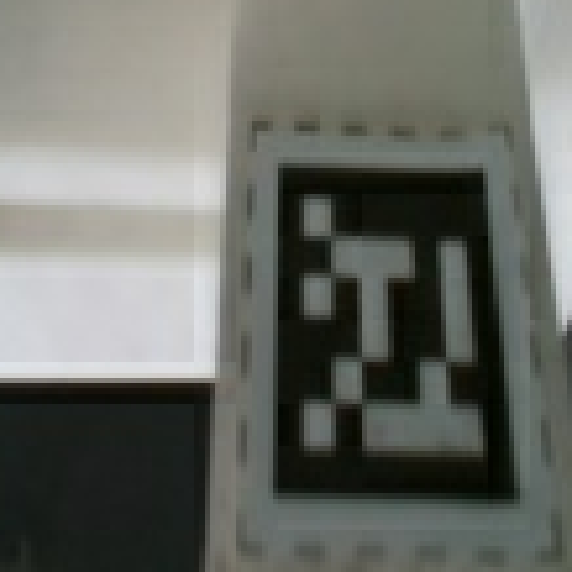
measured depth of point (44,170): 5.1 inches
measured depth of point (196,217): 5.4 inches
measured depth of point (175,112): 5.2 inches
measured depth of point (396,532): 2.8 inches
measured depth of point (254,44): 3.5 inches
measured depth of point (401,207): 3.2 inches
